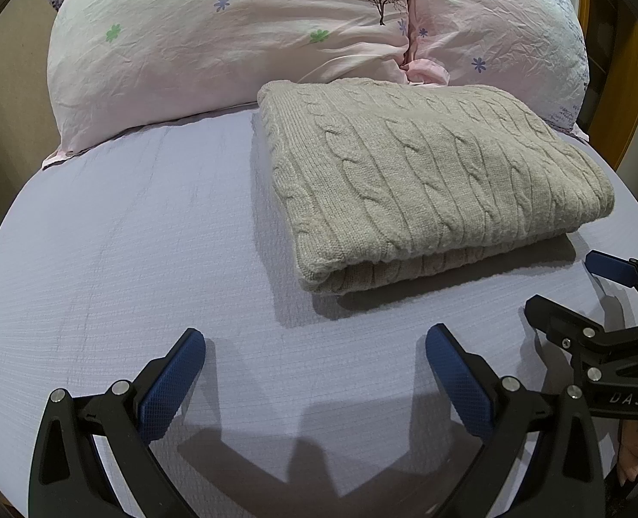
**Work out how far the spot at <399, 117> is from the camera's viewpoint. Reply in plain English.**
The camera is 11.6 cm from the spot at <399, 117>.

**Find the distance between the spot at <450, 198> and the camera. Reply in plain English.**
Around 10.3 cm.

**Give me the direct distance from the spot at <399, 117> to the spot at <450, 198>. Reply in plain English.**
4.9 cm

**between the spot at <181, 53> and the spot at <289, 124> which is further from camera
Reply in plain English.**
It's the spot at <181, 53>.

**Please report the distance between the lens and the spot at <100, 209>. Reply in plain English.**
Roughly 16.5 cm from the viewpoint.

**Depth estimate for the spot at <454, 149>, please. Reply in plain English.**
About 10.6 cm.

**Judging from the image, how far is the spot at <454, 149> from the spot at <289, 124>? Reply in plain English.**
About 8.3 cm.

